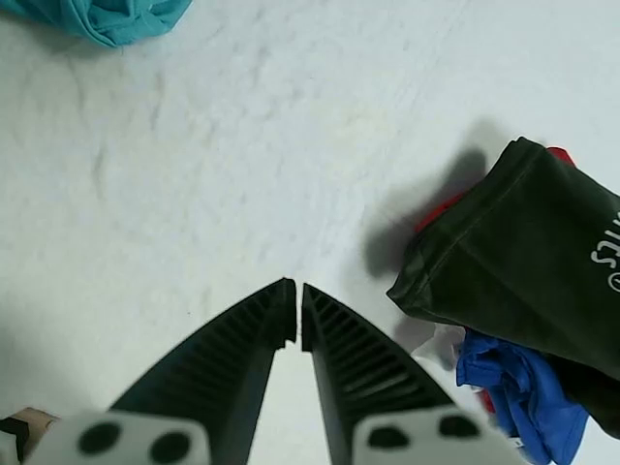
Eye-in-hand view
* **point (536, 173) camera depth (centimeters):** 28
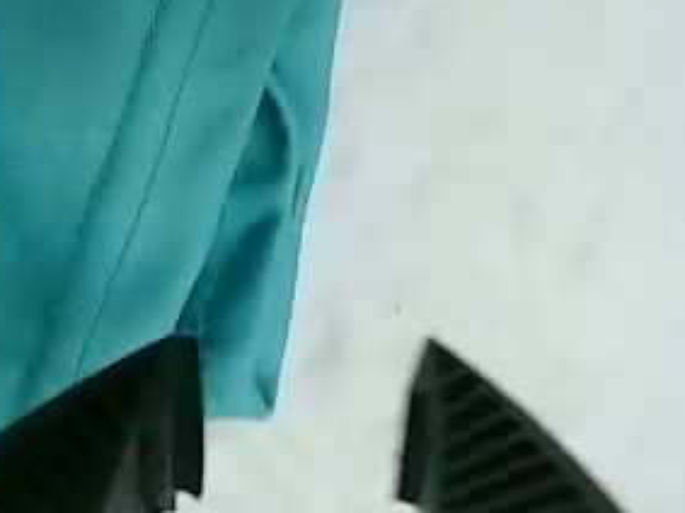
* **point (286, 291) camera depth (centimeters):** 19
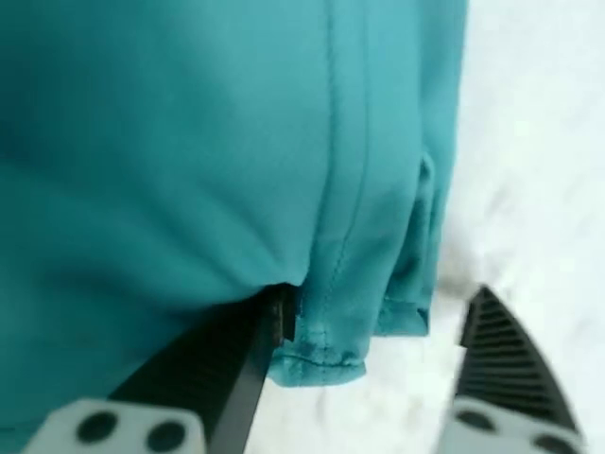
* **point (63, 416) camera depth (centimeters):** 7
